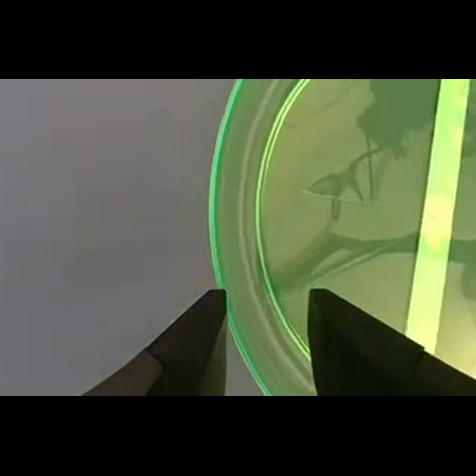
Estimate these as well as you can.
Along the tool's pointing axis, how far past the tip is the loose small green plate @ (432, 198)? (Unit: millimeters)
48 millimeters
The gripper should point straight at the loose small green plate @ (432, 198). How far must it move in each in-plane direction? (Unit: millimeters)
Right 56 millimeters and up 12 millimeters
